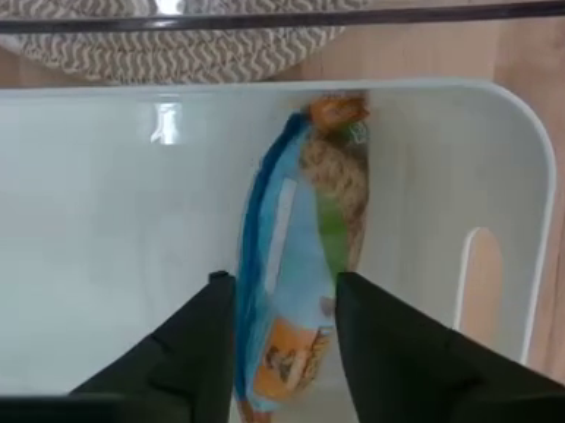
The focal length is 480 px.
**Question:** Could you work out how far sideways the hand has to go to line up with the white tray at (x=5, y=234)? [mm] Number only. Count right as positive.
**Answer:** -106

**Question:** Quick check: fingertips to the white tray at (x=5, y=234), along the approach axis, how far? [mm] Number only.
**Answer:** 74

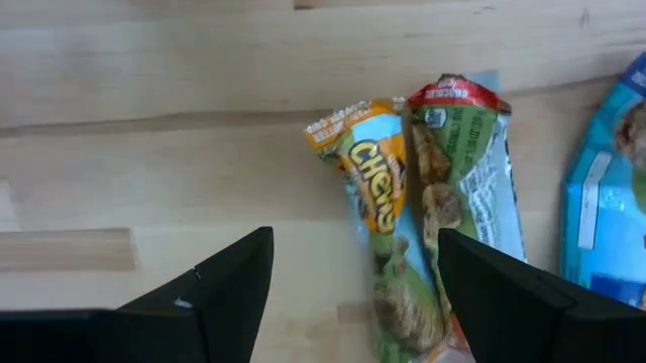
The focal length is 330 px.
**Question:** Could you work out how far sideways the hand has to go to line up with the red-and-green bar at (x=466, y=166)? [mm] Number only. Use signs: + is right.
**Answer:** 42

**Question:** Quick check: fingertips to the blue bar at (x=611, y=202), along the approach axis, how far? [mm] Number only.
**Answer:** 24

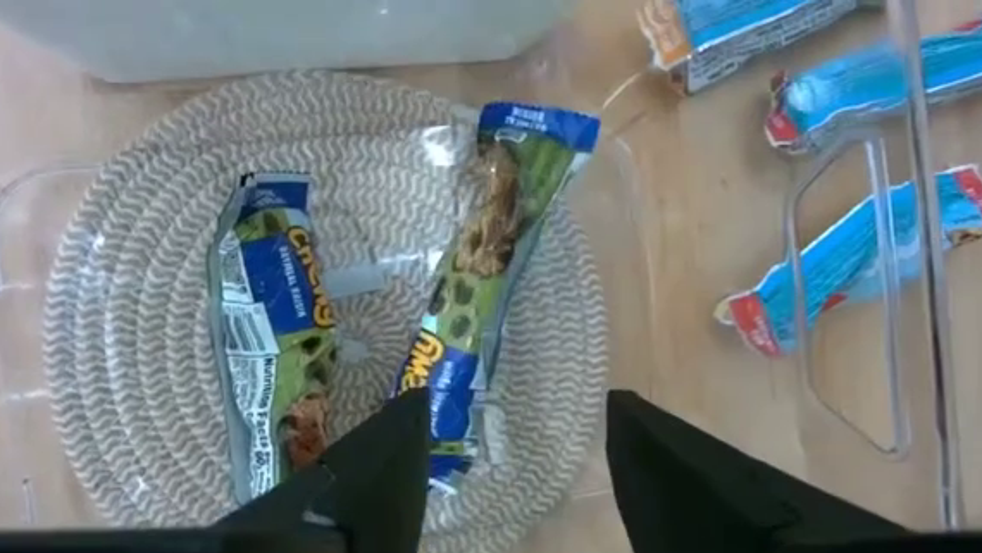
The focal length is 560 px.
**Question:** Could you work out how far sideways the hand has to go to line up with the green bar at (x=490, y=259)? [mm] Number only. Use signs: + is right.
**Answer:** -3

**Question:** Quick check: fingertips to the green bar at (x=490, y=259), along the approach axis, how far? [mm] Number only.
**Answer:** 76

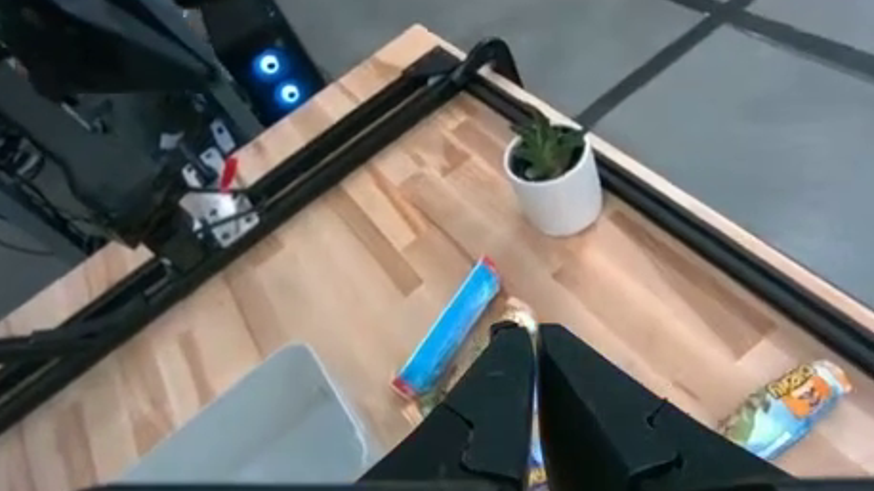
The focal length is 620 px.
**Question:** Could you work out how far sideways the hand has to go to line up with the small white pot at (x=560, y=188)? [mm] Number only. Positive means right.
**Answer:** 51

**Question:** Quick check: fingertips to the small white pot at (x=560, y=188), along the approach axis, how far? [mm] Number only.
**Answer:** 406

